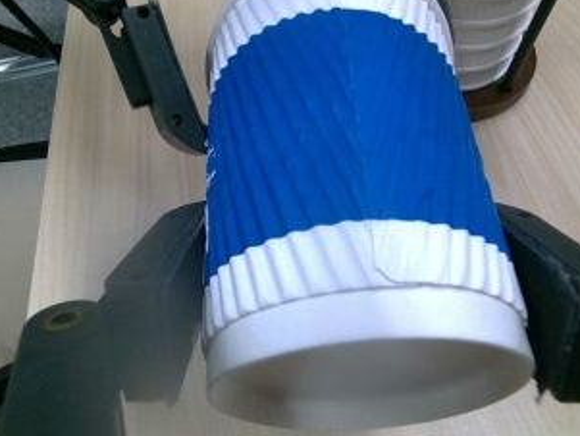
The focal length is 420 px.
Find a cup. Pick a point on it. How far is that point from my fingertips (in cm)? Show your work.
Where the fingertips would meet: at (338, 228), depth ≈ 11.2 cm
Cup: at (342, 136), depth ≈ 7.2 cm
Forward = object depth − fingertip depth = 7.2 − 11.2 = -4.0 cm
Right of the fingertips ≈ -0.3 cm
Down from the fingertips ≈ -1.8 cm
Total distance = √(forward² + right² + down²) = √((-4.0)² + (-0.3)² + (-1.8)²) = 4.4 cm
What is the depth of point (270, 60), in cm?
8.4
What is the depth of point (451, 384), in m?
0.075
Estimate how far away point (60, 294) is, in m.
0.213
